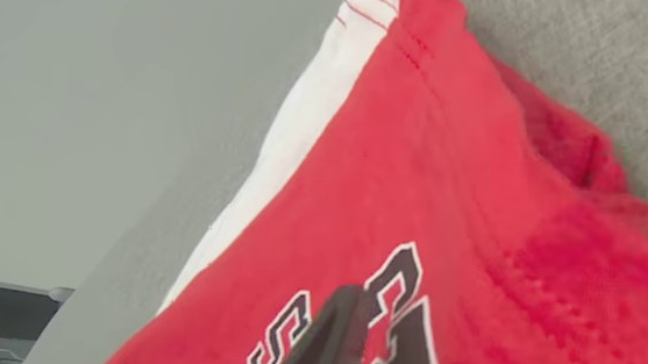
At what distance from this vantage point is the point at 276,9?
2.052 feet

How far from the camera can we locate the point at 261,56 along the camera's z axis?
67.6 cm

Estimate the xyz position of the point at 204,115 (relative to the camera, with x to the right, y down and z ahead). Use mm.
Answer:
(-138, -77, 759)

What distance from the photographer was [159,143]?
81.2 cm

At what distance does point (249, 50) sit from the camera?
26.38 inches

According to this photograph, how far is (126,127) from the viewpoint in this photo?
782 millimetres

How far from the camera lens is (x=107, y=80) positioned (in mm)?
712

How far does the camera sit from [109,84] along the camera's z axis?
719mm

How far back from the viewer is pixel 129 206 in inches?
36.63

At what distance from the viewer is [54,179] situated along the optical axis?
87.1cm
